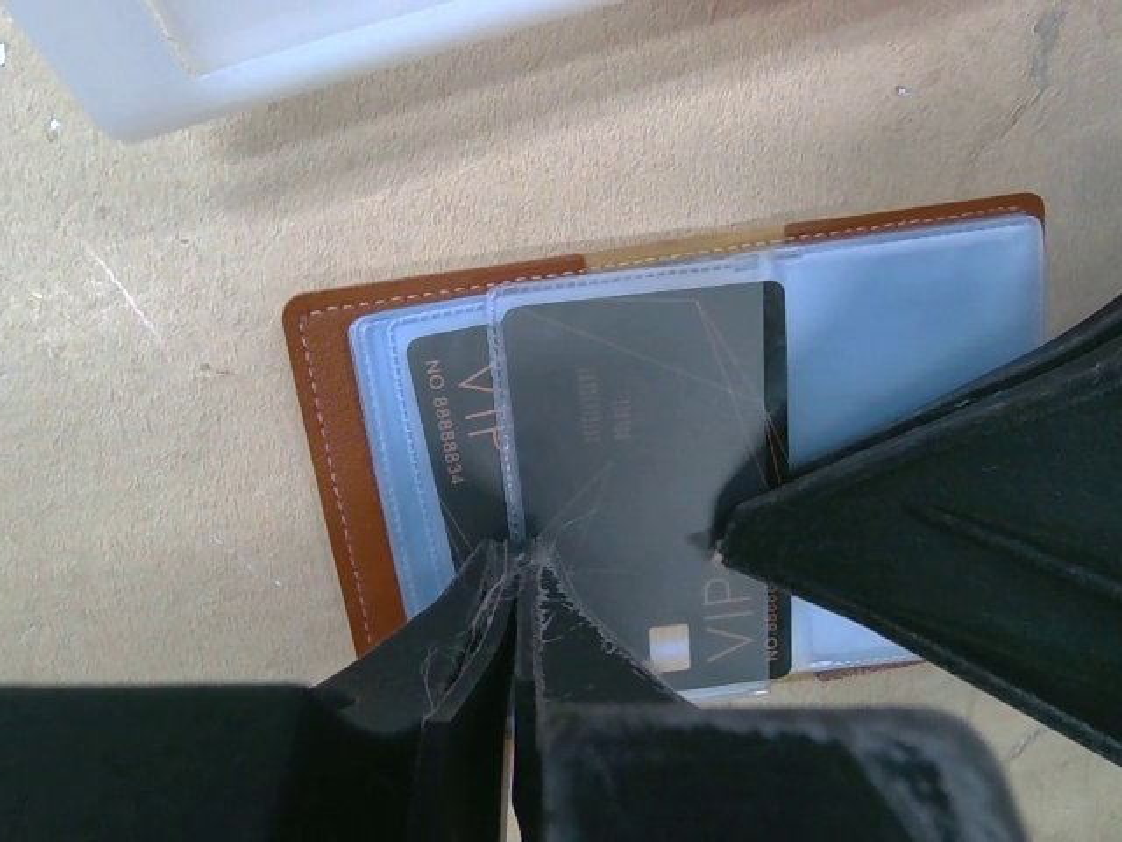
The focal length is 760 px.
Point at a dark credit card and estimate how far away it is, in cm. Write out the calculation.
Position in the image: (451, 381)
Edge pixels: (428, 453), (499, 443)
Span in the image = sqrt((499 - 428)^2 + (453 - 443)^2) = 72 px
Real span: about 1.4 cm
Depth = focal length * real span / span in the image = 760 * 1.4 / 72 = 14.8 cm
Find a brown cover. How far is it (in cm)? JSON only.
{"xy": [321, 311], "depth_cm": 14.4}
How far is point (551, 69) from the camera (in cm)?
14.4
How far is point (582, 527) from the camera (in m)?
0.153
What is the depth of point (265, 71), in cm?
10.5
